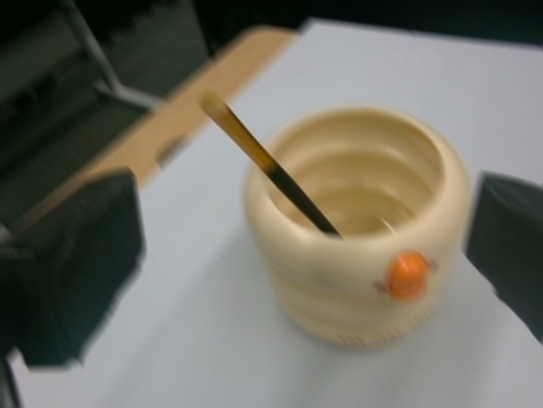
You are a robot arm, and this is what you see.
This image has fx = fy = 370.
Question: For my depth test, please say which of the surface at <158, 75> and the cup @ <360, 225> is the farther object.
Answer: the surface at <158, 75>

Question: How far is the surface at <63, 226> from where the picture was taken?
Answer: 6.9 centimeters

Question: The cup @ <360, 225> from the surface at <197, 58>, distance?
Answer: 172.9 centimeters

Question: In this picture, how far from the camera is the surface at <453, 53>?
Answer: 37.2 centimeters

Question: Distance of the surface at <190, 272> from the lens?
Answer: 26.3 centimeters

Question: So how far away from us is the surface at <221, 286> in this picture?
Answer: 25.2 centimeters

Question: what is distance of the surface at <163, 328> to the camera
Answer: 24.0 centimeters

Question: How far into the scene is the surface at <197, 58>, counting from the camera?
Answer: 177.4 centimeters

